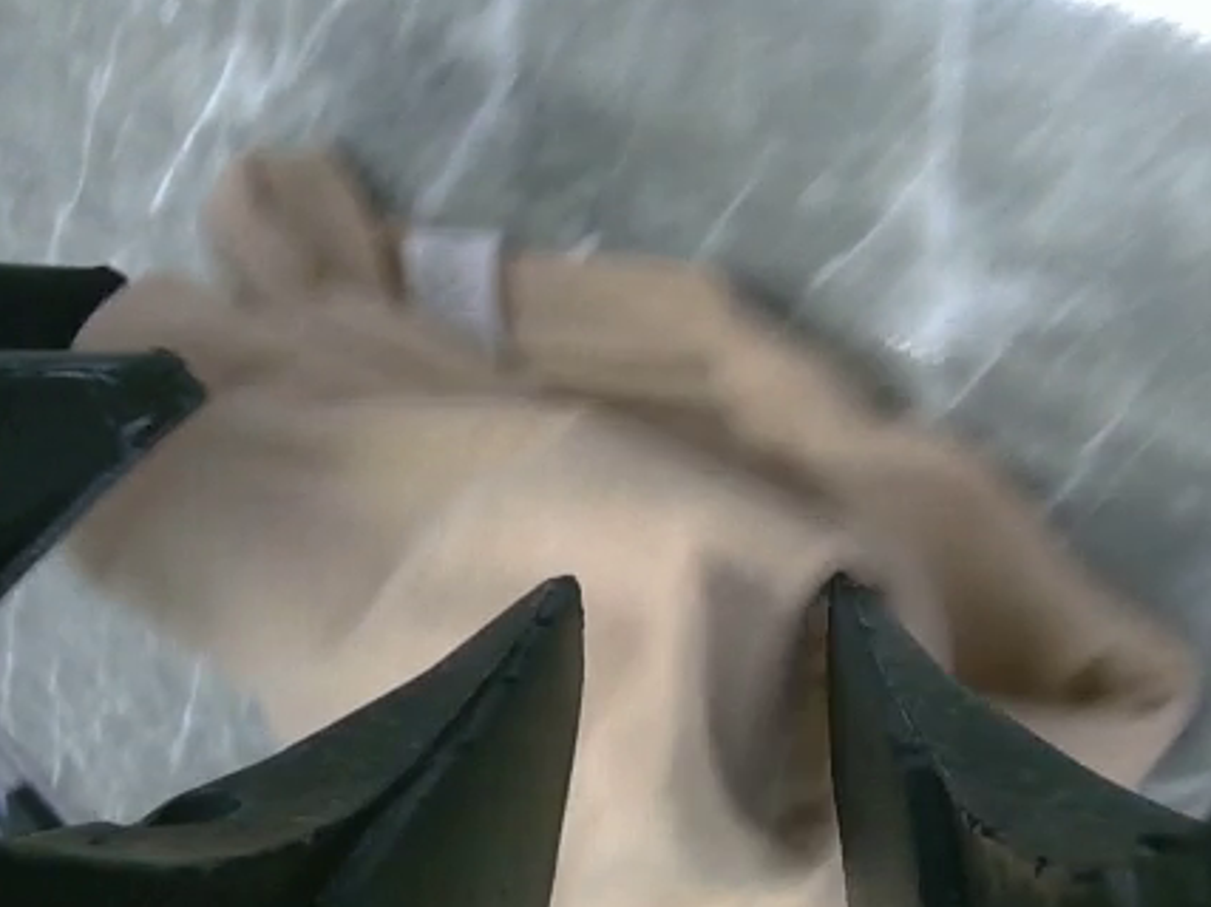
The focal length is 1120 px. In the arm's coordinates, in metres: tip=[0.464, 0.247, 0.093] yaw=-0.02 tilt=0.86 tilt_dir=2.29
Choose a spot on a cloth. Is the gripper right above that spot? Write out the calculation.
Cloth: pixel (704, 599)
Going straight down, the gripper lands at: (780, 564)
Offset right in the image: about -0.008 m
Offset up in the image: about -0.005 m
Image right, in the arm's axes = (cos(yaw), sin(yaw)) = (cos(-0.02), sin(-0.02)) = (1.000, -0.020)
Image up, in the arm's axes = (-sin(yaw), cos(yaw)) = (0.020, 1.000)
Move = offset right * image right + offset up * image up = -0.008 * (1.000, -0.020) + (-0.005) * (0.020, 1.000) = (-0.008, -0.005) m
New position = tip + move = (0.464, 0.247) + (-0.008, -0.005) = (0.456, 0.242) m
Length of the move = sqrt((-0.008)^2 + (-0.005)^2) = 0.009 m
Lined up (within 0.02 m)? 0.009 < 0.02, so yes
